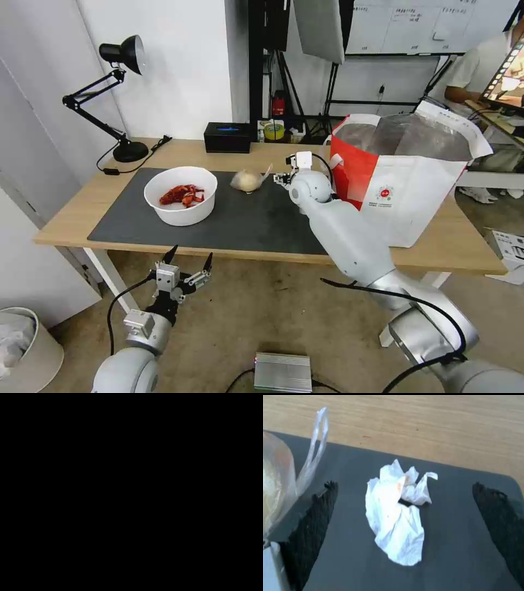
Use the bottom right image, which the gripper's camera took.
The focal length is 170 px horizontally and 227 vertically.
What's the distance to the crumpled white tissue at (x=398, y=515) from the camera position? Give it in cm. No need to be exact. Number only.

16

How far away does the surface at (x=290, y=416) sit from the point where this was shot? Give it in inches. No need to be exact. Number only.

10

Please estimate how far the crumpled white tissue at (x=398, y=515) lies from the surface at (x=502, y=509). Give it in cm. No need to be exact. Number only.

9

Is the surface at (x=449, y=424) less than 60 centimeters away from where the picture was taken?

Yes.

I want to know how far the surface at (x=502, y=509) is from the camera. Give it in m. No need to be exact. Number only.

0.09

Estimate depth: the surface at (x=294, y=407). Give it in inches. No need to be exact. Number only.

10

